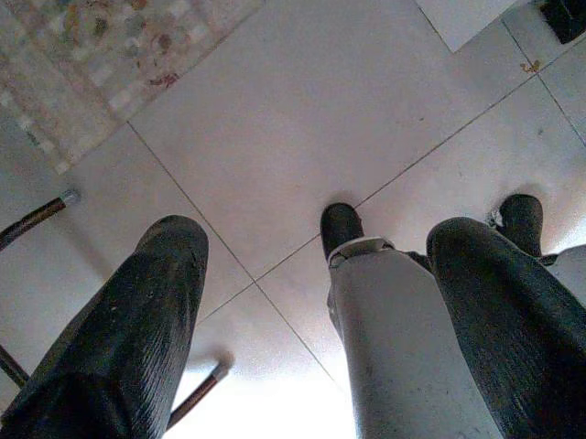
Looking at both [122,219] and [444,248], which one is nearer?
[444,248]

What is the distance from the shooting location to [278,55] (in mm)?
587

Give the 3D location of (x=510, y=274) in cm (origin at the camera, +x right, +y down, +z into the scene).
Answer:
(4.1, 1.1, 7.1)

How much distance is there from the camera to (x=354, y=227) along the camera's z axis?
1.914 ft

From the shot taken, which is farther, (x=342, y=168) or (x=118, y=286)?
(x=342, y=168)

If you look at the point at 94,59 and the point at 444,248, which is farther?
the point at 94,59

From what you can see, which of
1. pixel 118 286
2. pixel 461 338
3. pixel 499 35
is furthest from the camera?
pixel 499 35

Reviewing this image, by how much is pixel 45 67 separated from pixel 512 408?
76.5 centimetres

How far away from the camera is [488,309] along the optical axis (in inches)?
2.92

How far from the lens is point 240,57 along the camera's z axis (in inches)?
23.24

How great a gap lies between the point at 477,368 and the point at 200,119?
597 millimetres

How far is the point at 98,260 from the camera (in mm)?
652

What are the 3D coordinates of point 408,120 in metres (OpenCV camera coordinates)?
(0.181, -0.158, 0.594)

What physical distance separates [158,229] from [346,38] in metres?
0.58

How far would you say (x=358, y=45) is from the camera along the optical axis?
0.58 meters

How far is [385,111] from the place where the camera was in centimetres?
59.4

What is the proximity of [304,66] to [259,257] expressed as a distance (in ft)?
1.06

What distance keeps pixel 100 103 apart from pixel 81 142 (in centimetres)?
7.3

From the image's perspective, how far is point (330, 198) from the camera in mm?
618

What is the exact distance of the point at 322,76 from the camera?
0.59m

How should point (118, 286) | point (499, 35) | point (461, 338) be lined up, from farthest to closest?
point (499, 35)
point (461, 338)
point (118, 286)

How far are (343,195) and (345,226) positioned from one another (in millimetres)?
62

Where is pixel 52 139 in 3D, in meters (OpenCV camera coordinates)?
(-0.417, -0.135, 0.628)
